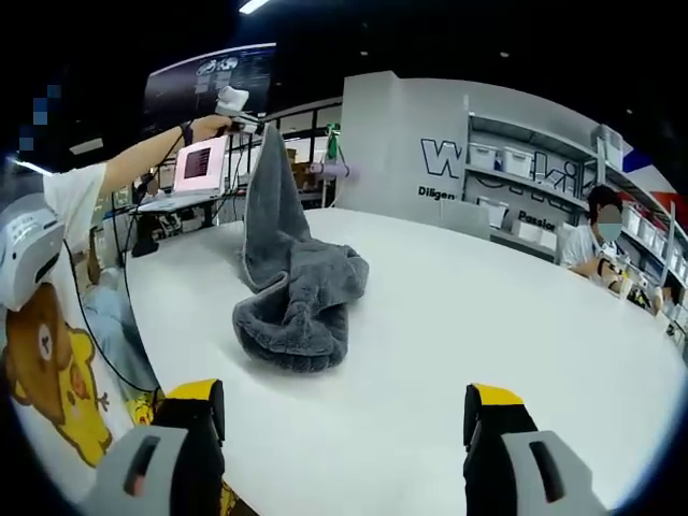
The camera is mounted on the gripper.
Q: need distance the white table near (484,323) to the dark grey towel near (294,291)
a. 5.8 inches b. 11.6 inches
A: b
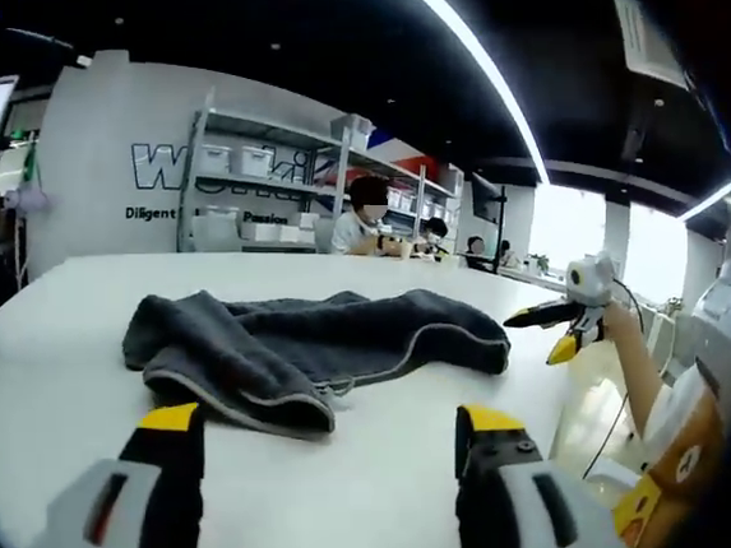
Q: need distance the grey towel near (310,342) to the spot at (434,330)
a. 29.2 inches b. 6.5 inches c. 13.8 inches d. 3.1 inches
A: b
